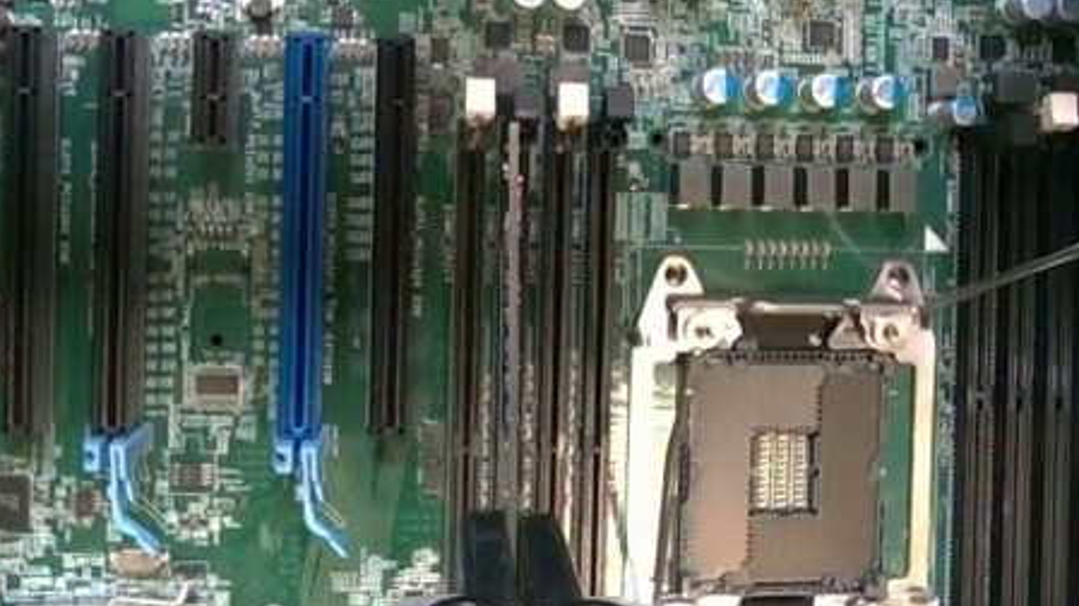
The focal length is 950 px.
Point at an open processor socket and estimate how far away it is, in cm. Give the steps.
Location: (787, 460)
Edge pixels: (616, 455), (931, 462)
Size in pixels = sqrt((931 - 616)**2 + (462 - 455)**2) = 315 px
True size ~ 7.9 cm
Distance from the camera = focal length * true size / size in pixels = 950 * 7.9 / 315 = 23.8 cm
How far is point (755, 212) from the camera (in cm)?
22.7
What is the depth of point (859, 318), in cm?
22.6
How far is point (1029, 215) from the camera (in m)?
0.231
